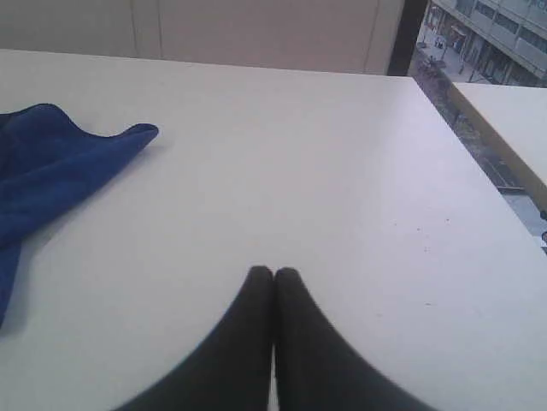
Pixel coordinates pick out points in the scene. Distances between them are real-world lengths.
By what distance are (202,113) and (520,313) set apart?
40.7 centimetres

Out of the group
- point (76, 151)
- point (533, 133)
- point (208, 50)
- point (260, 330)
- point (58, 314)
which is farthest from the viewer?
point (208, 50)

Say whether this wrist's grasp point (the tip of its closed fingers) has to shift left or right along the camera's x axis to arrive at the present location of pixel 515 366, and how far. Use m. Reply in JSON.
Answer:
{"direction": "right", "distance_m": 0.156}

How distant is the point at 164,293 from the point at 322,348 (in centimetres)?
24.9

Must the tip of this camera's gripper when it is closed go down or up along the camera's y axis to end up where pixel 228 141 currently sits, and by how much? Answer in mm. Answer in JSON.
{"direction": "up", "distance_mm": 85}

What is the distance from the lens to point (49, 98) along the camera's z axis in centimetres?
55.3

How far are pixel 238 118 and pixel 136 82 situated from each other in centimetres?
18.0

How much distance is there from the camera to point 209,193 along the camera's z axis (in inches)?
16.02

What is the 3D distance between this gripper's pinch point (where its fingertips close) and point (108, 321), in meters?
0.203

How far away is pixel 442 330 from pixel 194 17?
0.696 m

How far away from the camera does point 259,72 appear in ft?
2.239

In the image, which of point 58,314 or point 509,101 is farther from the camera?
point 509,101

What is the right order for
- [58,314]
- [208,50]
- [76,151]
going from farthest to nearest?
[208,50], [76,151], [58,314]

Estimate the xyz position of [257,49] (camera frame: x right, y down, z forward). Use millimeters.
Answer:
(-29, -270, 830)

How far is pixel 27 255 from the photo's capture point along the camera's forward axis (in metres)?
0.325

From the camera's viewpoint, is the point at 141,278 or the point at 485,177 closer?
the point at 141,278

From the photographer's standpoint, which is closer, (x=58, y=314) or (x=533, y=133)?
(x=58, y=314)

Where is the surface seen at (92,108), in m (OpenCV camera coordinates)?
(-0.228, -0.100, 0.539)

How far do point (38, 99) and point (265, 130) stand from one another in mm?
297

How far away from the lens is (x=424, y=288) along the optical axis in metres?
0.322

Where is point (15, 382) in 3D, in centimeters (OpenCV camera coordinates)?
(-14.7, 11.2, 24.3)

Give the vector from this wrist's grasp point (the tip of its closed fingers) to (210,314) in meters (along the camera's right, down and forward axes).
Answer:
(-0.042, 0.057, 0.173)

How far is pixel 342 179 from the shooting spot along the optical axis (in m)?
0.438

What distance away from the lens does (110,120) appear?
516mm

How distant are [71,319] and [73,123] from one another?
24.2cm

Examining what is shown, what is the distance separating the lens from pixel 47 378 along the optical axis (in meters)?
0.246

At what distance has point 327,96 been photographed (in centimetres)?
61.8
